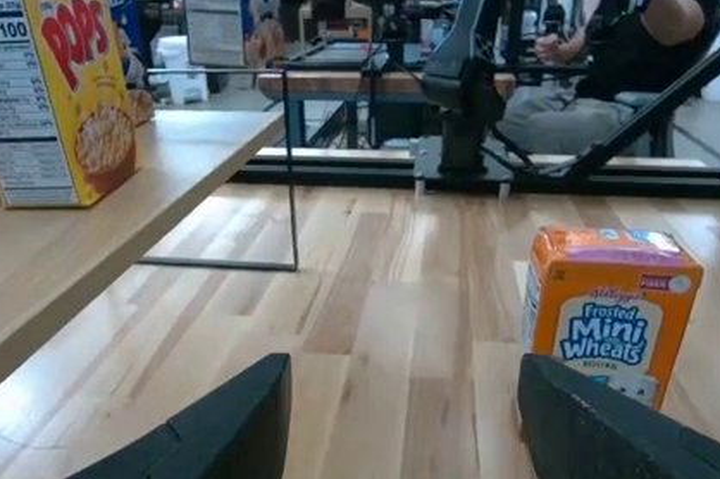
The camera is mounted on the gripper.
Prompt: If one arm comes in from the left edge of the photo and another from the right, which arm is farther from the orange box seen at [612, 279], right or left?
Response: left

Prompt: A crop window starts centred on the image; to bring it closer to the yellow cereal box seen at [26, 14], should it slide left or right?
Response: left

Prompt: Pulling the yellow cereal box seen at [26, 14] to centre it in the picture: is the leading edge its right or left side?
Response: right

